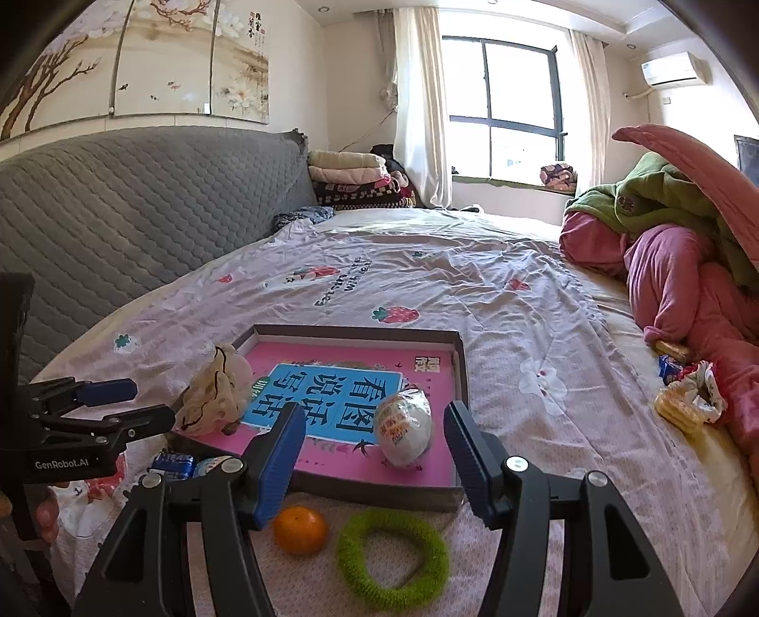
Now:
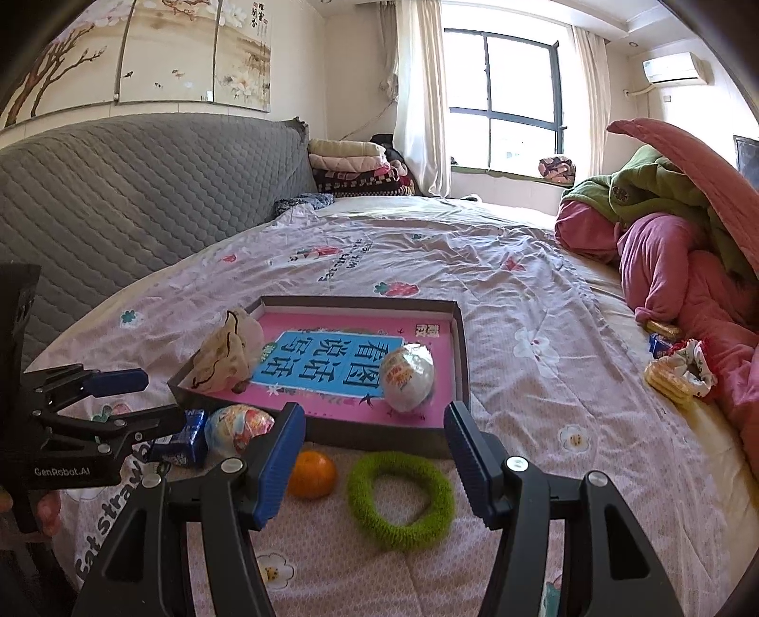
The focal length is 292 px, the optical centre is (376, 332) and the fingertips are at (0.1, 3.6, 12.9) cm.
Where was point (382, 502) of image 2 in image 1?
[374, 561]
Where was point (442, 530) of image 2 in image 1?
[434, 593]
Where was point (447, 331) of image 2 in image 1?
[448, 364]
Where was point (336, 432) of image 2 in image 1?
[326, 487]
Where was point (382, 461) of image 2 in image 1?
[374, 520]
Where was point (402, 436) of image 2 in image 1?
[397, 491]
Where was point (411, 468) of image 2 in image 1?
[404, 528]
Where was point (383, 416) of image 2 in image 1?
[378, 466]
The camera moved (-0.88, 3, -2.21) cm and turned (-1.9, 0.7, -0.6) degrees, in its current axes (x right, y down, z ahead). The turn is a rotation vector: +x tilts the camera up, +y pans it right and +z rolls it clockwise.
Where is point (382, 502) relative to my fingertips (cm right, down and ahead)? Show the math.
Same point in image 1: (374, 561)
Lens distortion: too large to triangulate
Estimated depth ≈ 18.1 cm
Right of the camera ≈ 0.4 cm
Down from the camera ≈ 12.0 cm
From the fingertips = (right, down, depth) - fingertips = (0.4, 12.0, 18.1) - (0.1, 3.6, 12.9) = (0.3, 8.4, 5.2) cm
Between the fingers? no
